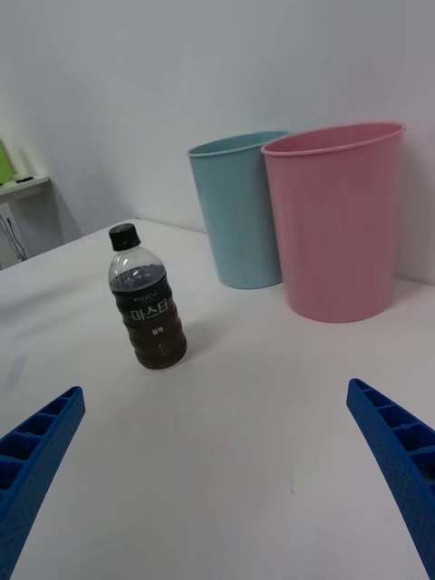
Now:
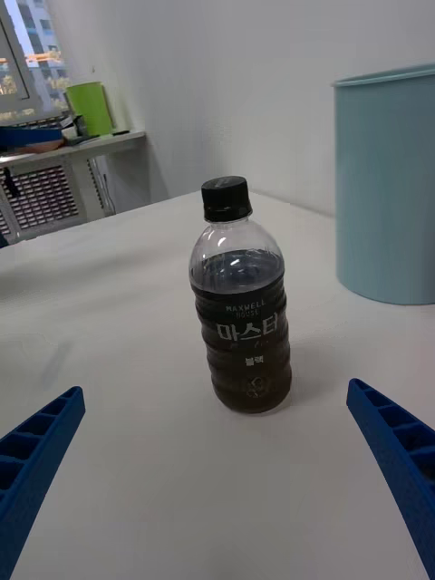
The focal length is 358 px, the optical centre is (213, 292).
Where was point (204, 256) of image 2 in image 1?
[116, 273]
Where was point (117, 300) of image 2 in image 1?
[55, 322]
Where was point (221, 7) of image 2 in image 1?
[105, 82]
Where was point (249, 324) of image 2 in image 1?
[150, 308]
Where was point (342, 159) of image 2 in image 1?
[201, 199]
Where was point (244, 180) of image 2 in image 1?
[132, 225]
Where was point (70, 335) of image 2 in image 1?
[22, 353]
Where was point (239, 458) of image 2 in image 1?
[158, 392]
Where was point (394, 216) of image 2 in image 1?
[238, 232]
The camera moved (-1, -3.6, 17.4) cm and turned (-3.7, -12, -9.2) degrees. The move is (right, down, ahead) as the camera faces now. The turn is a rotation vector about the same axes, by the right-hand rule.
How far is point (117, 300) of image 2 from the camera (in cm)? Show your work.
In image 1: (55, 322)
Lens distortion: small
Without the rotation = (55, 322) rotated by (3.7, 12, 9.2) degrees = (137, 279)
Shift in y = 279 − 300 = -21 px
Pixels from centre = 279 − 292 = -13 px
Depth = (focal length × move down − pixels from centre × move ahead) / shift = (358 × (-3.6) − (-13) × 17.4) / (-21) = (-1288.8 − (-226.2)) / (-21) = -1062.6 / (-21) = 50.6 cm
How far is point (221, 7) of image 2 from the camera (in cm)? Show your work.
In image 1: (105, 82)
Lens distortion: too large to triangulate
Depth ≈ 72.7 cm
